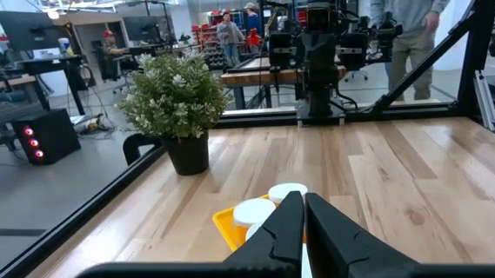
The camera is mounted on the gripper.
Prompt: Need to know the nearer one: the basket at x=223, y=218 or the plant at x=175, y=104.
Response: The basket.

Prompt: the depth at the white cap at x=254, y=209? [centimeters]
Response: Roughly 29.9 cm.

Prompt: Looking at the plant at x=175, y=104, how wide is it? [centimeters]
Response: Roughly 15.8 cm.

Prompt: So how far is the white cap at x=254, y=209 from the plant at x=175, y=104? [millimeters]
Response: Roughly 247 mm.

